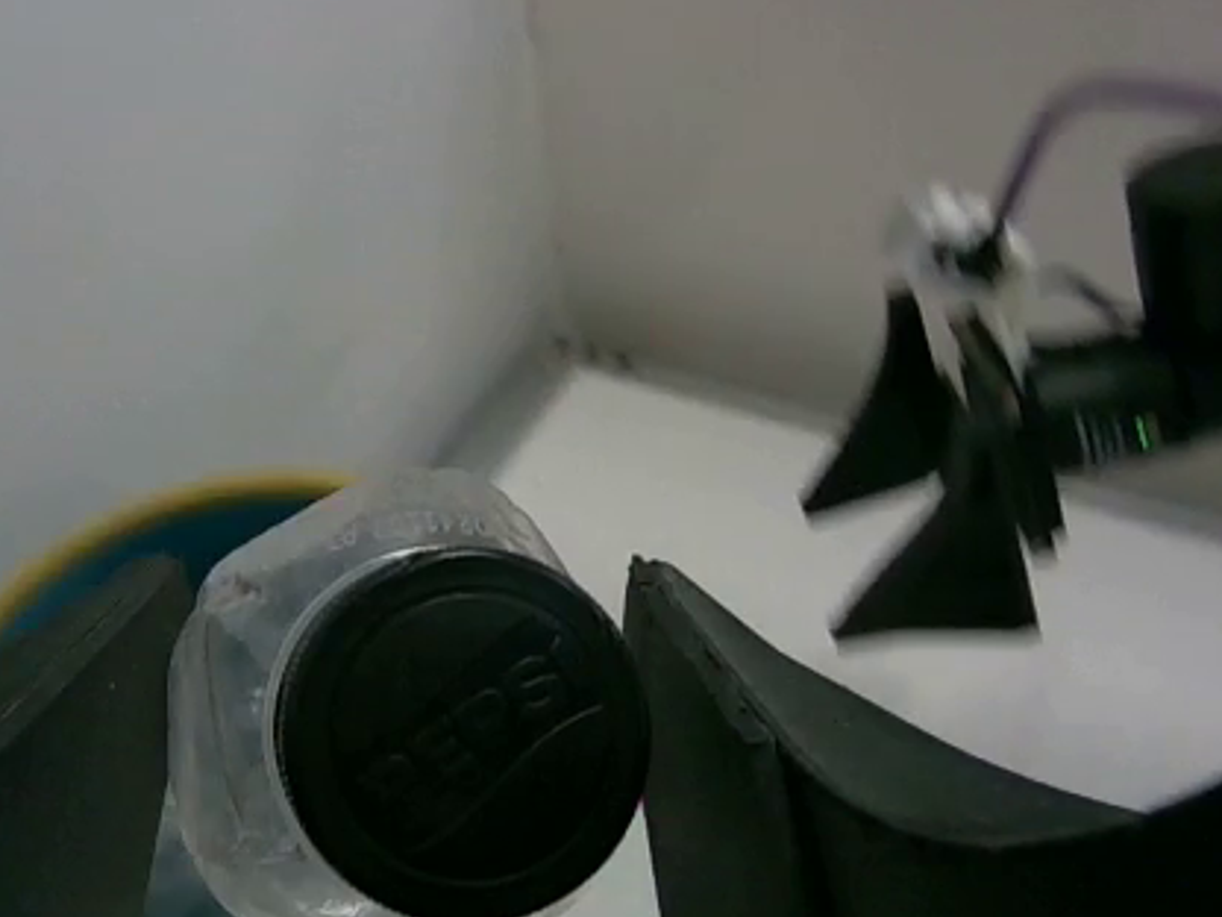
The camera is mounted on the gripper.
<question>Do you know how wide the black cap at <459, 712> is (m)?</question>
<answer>That'd be about 0.03 m.</answer>
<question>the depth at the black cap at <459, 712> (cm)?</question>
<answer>About 11 cm from the camera.</answer>
